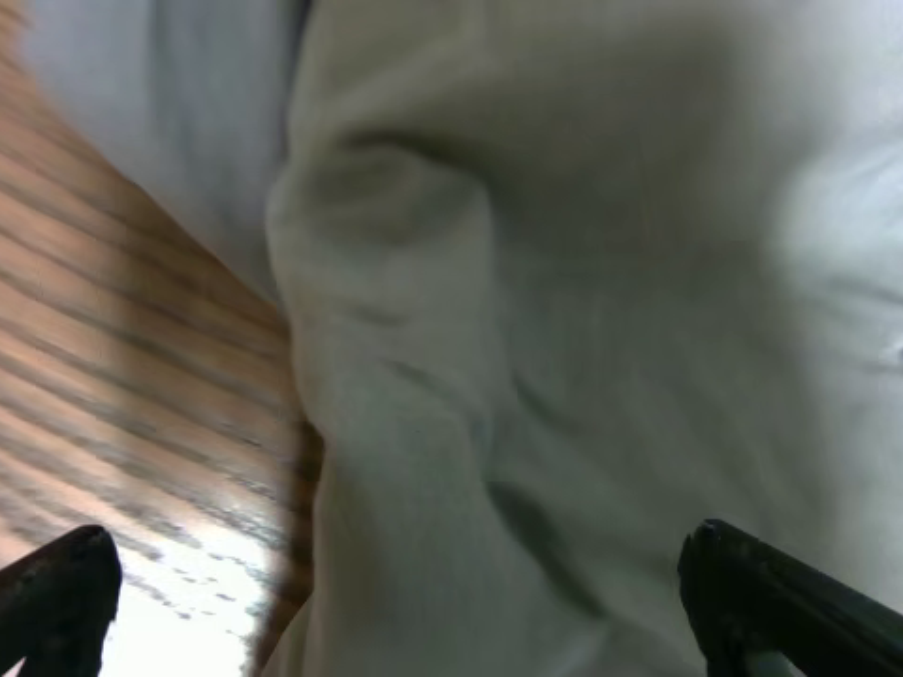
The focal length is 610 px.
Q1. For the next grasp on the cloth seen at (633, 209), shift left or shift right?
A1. Hmm, right.

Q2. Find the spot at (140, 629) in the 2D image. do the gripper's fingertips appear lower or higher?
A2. In the 2D image, the gripper's fingertips appear higher than the spot at (140, 629).

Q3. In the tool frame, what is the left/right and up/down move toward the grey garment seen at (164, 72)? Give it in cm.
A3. The gripper should go 5.3 centimetres left and 6.6 centimetres up.

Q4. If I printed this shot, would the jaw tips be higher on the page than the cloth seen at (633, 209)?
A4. No.

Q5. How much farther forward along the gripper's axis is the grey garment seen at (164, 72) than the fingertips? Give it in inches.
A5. 3.1 inches.

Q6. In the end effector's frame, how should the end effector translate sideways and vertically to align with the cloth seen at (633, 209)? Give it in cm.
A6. To center the cloth seen at (633, 209) on the tool axis, the gripper moves 6.2 centimetres right and 3.2 centimetres up.

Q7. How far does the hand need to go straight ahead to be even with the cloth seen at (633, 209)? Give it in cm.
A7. It's 8.9 centimetres.

